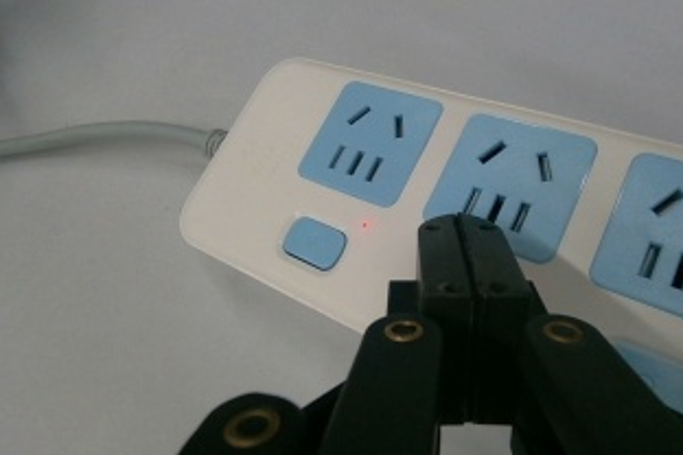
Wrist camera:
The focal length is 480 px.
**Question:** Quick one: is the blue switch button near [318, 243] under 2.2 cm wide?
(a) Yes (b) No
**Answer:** (a)

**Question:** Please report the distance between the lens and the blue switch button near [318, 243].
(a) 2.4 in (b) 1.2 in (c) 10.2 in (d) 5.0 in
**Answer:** (d)

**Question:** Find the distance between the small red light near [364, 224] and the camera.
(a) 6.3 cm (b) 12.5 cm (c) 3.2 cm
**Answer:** (b)

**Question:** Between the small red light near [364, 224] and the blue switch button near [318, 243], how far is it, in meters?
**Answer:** 0.014 m

